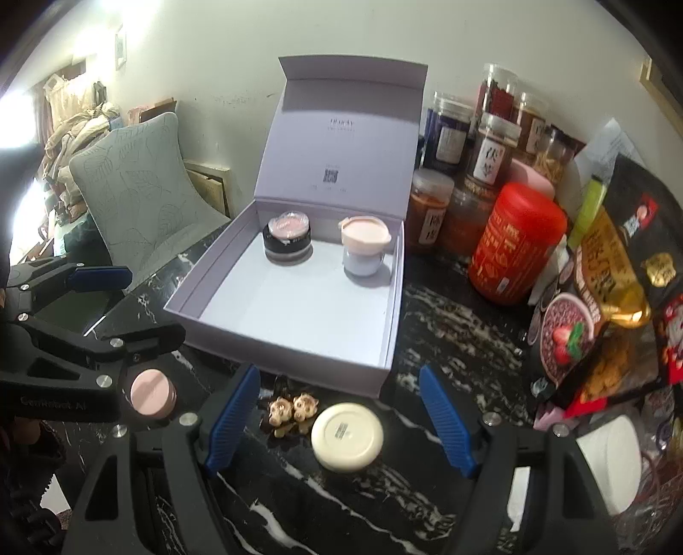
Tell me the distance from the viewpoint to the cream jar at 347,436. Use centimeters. 16.7 centimeters.
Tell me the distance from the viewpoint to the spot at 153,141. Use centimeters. 61.6 centimeters.
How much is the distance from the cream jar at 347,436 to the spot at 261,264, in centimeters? 25.4 centimeters.
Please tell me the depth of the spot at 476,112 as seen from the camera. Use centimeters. 29.8 centimeters.
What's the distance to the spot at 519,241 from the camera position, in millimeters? 249 millimeters.
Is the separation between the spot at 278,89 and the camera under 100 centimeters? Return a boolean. True
